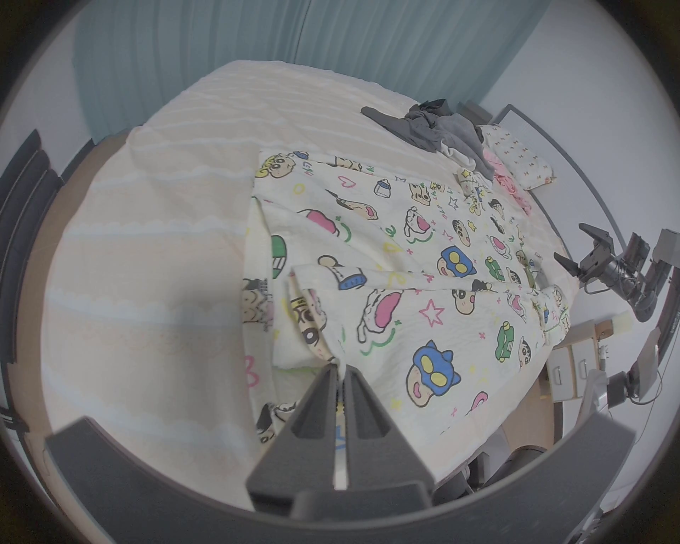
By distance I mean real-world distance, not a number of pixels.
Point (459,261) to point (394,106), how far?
About 66.7 centimetres apart.
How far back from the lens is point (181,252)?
I'd say 11.9 centimetres.
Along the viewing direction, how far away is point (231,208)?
Close to 15.0 centimetres.
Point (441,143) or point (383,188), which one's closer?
Point (383,188) is closer.
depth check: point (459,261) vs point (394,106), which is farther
The farther one is point (394,106).
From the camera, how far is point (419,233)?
It's roughly 20.0 centimetres from the lens.
